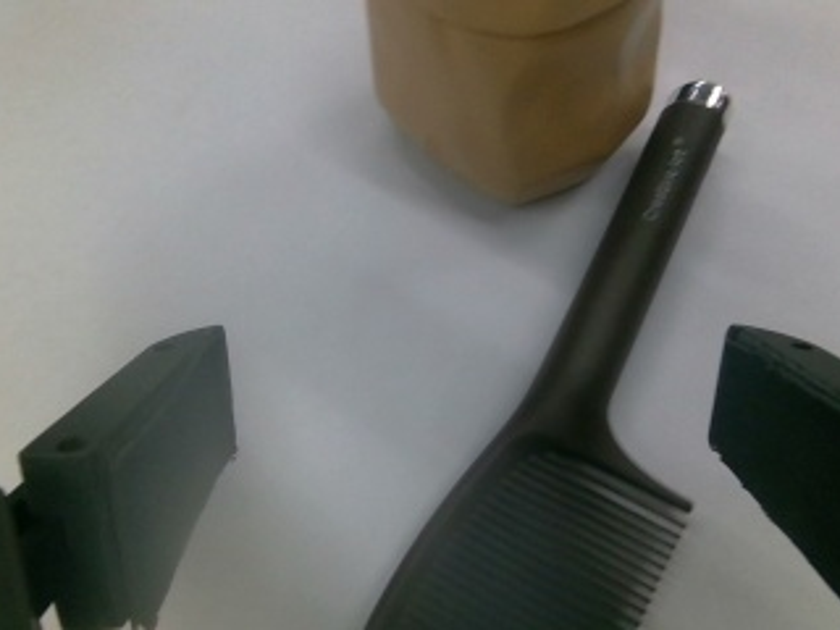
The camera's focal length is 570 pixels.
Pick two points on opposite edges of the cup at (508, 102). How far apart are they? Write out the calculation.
Actual size ≈ 7.7 cm
Opposite edges: (381, 102), (649, 102)
Apparent size = 649 − 381 = 268 px
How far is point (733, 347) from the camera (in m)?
0.09
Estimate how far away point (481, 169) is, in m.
0.16
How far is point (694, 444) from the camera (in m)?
0.14
